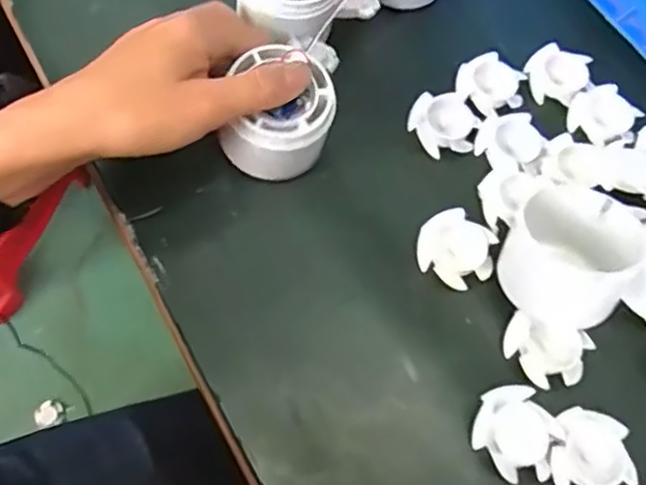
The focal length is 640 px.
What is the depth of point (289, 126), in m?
0.319
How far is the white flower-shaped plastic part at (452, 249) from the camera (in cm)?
34.5
